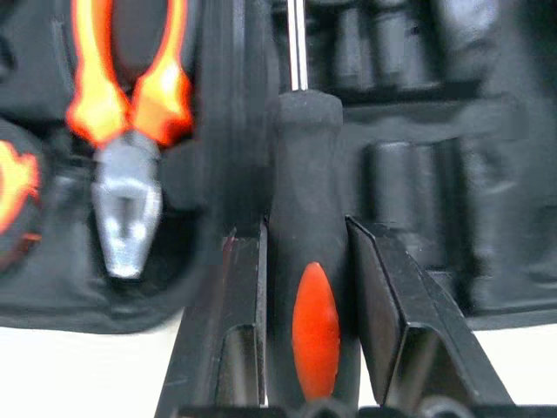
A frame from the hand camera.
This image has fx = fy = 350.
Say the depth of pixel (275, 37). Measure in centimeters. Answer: 12.6 centimeters.
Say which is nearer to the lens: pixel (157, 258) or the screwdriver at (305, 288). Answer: The screwdriver at (305, 288).
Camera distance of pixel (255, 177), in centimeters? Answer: 11.6 centimeters.
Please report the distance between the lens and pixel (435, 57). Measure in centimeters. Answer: 12.4 centimeters.
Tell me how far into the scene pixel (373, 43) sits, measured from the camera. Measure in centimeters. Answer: 12.6 centimeters.
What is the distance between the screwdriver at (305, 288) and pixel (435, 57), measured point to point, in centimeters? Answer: 10.3 centimeters.
